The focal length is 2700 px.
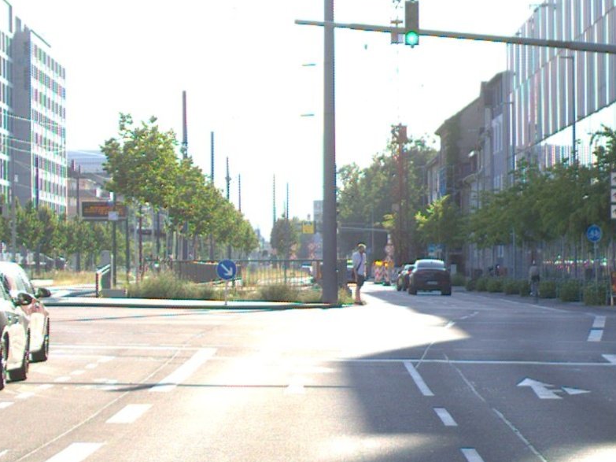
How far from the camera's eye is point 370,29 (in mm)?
47965

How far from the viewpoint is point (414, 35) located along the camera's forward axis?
1890 inches

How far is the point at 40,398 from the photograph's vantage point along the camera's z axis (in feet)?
96.3

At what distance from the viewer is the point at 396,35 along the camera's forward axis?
4798 centimetres

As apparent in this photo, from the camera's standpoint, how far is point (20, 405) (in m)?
27.6

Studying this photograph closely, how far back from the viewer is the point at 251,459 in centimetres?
2089

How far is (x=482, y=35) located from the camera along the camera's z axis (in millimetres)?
48085
